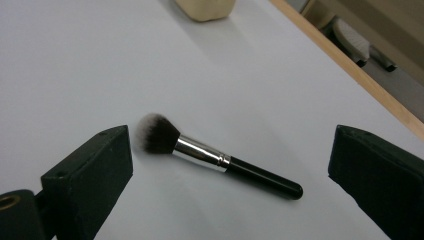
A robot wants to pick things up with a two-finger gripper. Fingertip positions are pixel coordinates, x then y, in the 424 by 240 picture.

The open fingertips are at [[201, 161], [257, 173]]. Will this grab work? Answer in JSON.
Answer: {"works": false, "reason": "too_narrow"}

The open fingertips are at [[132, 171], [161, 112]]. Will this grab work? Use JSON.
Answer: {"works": false, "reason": "off_balance"}

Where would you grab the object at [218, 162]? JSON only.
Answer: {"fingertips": [[214, 183], [222, 146]]}

